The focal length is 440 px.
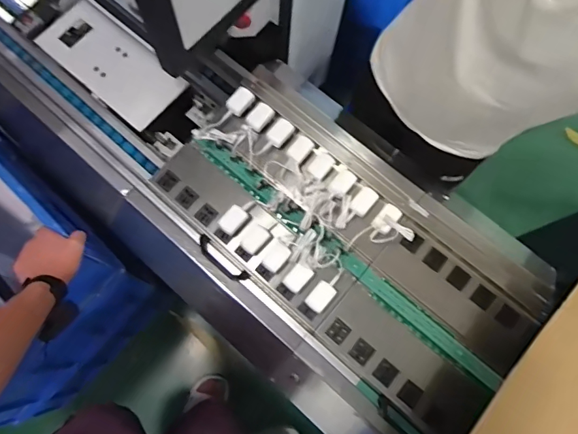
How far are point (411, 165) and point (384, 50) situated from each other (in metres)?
0.328

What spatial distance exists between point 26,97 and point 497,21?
997 mm

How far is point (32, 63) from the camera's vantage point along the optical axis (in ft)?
3.467

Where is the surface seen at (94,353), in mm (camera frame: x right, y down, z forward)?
(-555, 388, 1225)

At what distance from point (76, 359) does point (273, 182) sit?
75.0 cm

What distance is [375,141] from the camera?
113.7 cm

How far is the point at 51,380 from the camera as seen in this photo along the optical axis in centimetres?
114.0

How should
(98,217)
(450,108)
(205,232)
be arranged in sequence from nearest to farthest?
(450,108) < (205,232) < (98,217)

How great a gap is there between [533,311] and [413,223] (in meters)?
0.332

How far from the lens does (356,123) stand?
113.1cm

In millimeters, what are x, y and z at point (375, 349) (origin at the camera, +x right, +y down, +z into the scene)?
(175, 267, 897)

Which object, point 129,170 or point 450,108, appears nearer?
point 450,108

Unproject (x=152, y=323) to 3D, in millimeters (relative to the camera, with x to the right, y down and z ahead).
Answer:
(-461, 361, 1462)

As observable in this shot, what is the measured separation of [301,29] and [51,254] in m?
0.818

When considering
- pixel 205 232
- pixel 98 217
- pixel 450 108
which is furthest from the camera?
pixel 98 217

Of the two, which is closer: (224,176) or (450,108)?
(450,108)

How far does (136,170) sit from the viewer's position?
0.996 m

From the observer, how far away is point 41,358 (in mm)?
949

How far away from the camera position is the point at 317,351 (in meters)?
0.902

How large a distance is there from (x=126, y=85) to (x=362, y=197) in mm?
654

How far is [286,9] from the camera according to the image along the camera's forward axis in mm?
1024

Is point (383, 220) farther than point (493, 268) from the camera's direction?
No

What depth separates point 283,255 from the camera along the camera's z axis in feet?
3.032
